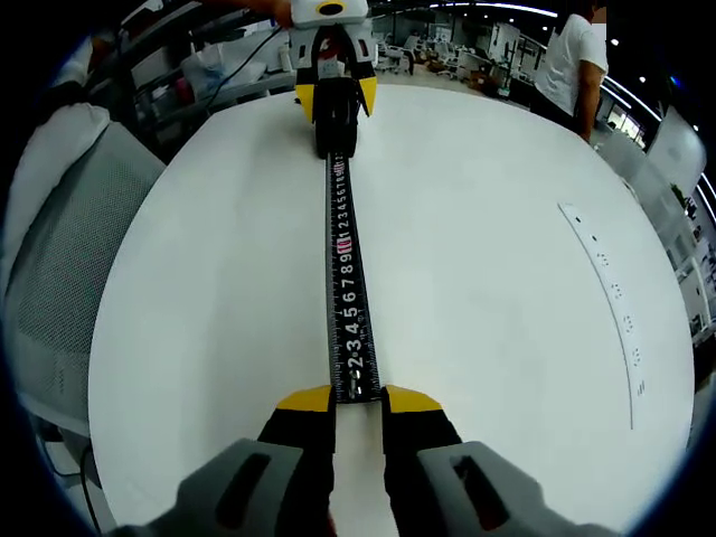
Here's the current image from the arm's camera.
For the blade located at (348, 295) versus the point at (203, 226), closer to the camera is the blade located at (348, 295).
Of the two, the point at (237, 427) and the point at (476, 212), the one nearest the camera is the point at (237, 427).
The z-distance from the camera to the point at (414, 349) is 140 mm.
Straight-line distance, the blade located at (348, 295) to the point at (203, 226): 168 mm.
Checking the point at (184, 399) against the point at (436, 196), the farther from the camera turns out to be the point at (436, 196).
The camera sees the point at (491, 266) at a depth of 171 mm.
